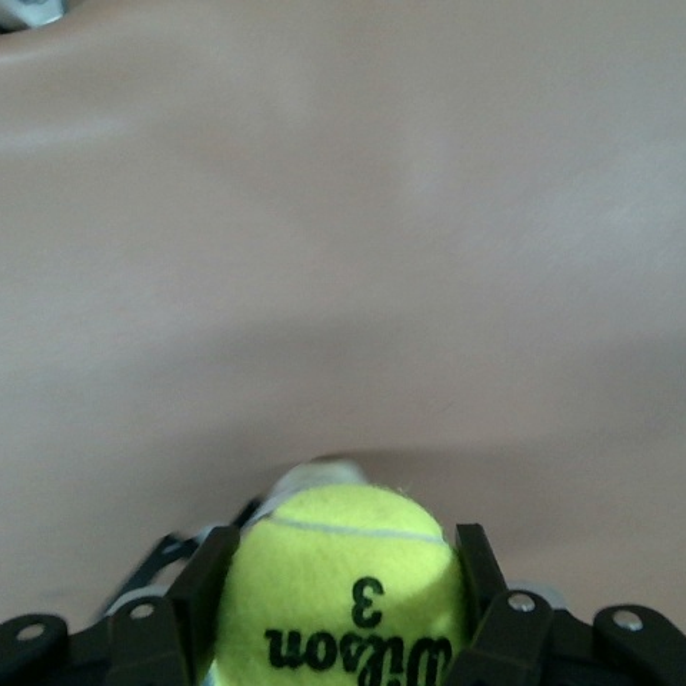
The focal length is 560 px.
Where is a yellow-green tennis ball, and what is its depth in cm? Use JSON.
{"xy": [343, 593], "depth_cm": 11.9}
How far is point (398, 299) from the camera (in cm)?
38.1
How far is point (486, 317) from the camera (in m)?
0.378
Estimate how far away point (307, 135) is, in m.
0.373
